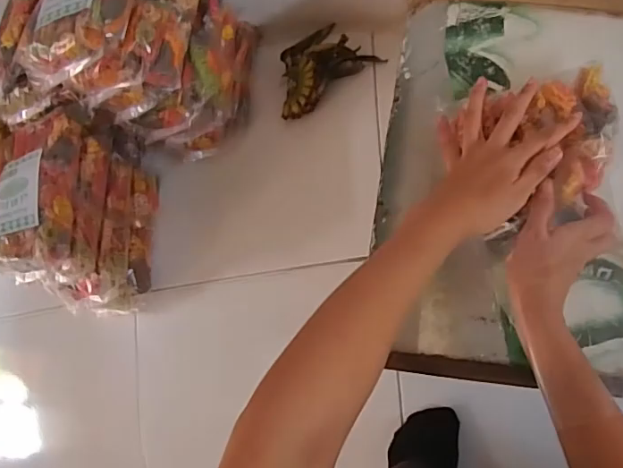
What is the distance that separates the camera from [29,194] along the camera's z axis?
0.631 metres

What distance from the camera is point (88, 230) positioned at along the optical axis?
2.281ft

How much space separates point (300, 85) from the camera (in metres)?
0.776

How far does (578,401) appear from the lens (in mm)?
316

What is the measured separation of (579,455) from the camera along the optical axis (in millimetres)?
305

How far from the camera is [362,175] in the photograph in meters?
0.739

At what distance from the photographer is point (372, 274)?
341mm

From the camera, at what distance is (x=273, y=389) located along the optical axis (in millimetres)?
277

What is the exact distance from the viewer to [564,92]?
446mm

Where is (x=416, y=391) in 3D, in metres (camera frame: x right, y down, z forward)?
(0.128, 0.195, 0.652)

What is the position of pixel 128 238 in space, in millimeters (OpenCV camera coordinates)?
(-267, 2, 767)

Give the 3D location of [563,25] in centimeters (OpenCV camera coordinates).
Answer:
(25.4, -23.0, 50.8)
